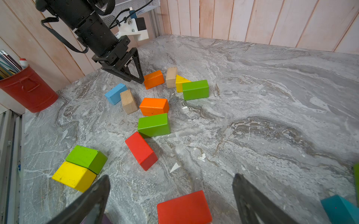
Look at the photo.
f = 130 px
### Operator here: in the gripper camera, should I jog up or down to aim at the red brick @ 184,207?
Going by the hand-eye camera, the hand must shift toward the red brick @ 184,207 down.

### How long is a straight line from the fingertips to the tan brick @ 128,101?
Distance from the fingertips to the tan brick @ 128,101: 24.9 cm.

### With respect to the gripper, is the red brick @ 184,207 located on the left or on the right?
With the gripper as reference, the red brick @ 184,207 sits to the right.

